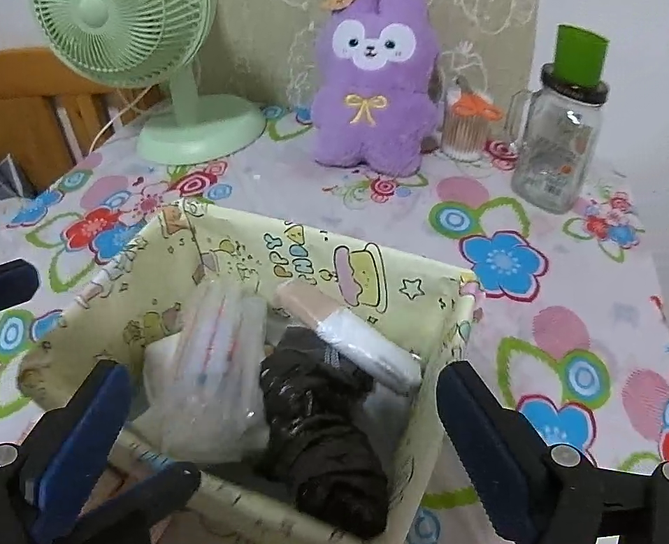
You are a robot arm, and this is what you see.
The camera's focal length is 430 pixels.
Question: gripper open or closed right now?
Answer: The gripper is open.

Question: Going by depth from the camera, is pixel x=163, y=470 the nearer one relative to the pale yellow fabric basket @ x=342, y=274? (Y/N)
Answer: Y

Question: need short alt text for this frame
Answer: robot gripper over a patterned bin on a table

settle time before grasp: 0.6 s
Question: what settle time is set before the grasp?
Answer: The settle time before the grasp is 0.6 s.

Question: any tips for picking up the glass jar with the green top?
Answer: grip gently, keep it upright

